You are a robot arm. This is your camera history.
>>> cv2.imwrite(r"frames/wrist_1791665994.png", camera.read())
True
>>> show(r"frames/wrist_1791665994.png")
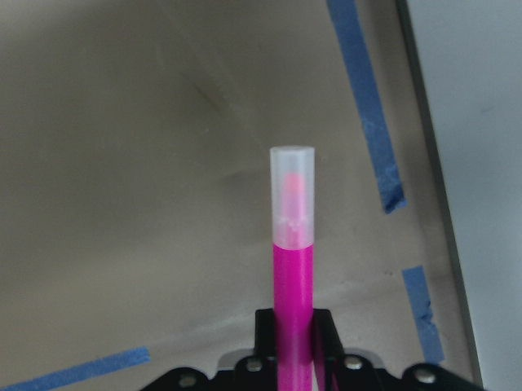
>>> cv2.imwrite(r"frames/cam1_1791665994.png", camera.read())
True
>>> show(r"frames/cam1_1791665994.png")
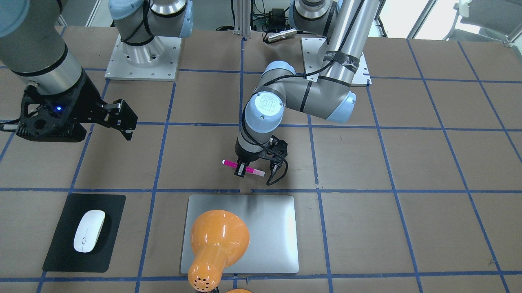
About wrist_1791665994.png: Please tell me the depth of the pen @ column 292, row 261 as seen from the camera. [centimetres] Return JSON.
{"estimate_cm": 14.3}
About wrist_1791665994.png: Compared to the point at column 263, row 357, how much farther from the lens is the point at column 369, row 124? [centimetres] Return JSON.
{"estimate_cm": 4.3}
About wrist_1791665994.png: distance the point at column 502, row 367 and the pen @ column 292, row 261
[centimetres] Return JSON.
{"estimate_cm": 13.4}
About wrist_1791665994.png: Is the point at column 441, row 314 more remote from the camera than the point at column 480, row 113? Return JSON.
{"estimate": true}
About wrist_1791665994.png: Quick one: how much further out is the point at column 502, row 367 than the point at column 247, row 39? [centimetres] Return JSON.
{"estimate_cm": 4.0}
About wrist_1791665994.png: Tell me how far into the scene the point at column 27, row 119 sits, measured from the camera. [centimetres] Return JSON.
{"estimate_cm": 15.7}
